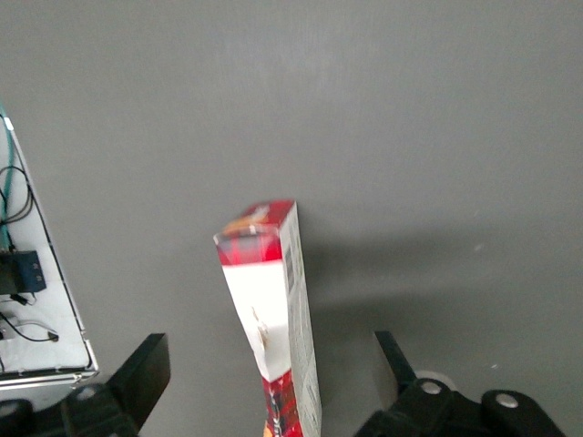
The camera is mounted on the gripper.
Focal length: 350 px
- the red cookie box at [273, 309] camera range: 8.4 inches.
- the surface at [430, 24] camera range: 10.3 inches.
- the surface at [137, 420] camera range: 4.6 inches.
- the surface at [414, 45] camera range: 10.5 inches.
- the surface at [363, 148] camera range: 11.3 inches.
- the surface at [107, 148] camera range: 12.6 inches.
